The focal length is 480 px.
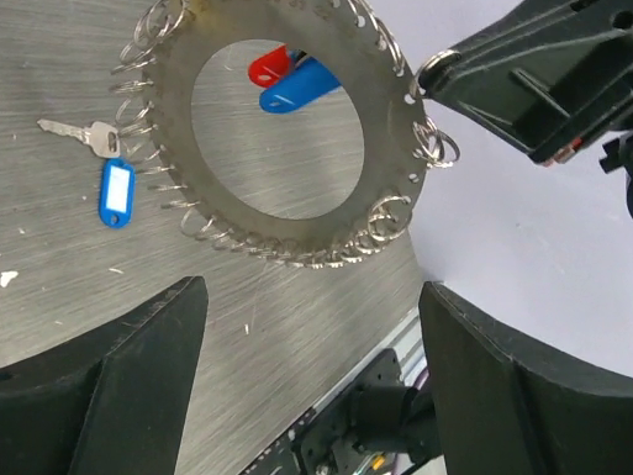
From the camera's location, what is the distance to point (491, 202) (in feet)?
2.238

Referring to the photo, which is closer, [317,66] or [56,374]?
[56,374]

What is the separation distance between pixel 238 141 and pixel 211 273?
0.127 metres

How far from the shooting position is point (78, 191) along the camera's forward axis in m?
0.306

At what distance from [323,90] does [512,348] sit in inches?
5.90

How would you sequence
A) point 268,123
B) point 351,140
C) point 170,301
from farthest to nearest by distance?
point 351,140 > point 268,123 > point 170,301

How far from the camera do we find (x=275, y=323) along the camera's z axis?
1.420 feet

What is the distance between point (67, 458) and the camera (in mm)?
68

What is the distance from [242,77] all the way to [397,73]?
304 millimetres

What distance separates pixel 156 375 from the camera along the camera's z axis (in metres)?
0.104

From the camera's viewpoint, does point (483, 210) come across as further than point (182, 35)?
Yes

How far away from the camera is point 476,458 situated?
9.7 centimetres

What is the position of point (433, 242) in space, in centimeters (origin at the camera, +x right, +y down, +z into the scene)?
(18.1, 0.7, 74.6)

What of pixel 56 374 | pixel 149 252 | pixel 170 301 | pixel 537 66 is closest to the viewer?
pixel 56 374

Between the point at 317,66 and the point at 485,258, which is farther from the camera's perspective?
the point at 485,258

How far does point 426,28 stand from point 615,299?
444 millimetres

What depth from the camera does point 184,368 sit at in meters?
0.125

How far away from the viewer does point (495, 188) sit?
0.673m

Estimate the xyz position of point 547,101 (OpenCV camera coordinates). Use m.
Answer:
(0.102, -0.060, 0.212)

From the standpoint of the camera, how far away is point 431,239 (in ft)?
2.452

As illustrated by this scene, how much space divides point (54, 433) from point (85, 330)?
255 millimetres

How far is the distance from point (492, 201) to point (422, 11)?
0.923 feet

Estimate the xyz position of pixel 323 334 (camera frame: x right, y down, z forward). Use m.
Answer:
(0.007, 0.097, 0.486)
